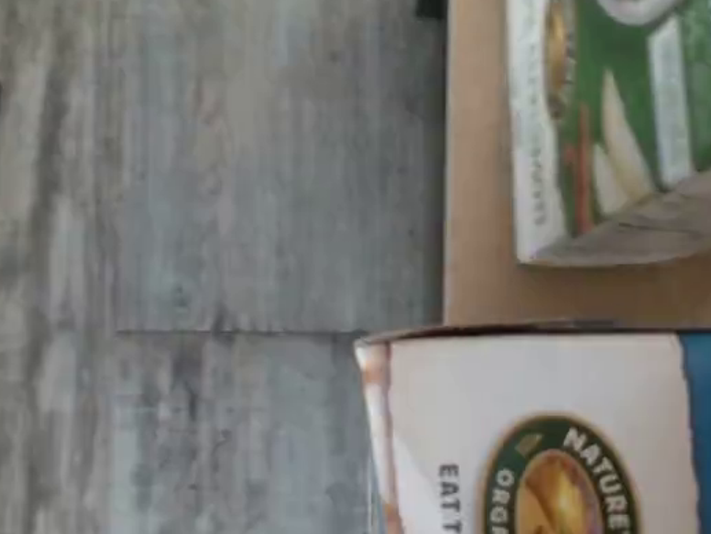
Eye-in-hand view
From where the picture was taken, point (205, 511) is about 41.6 centimetres away.
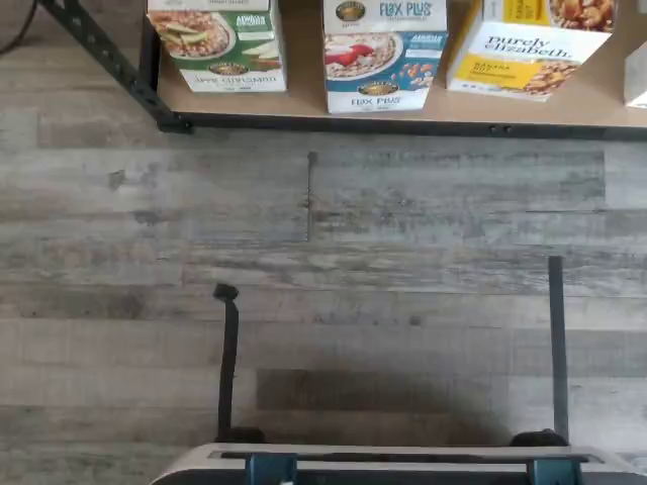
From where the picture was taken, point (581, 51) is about 65.6 centimetres away.
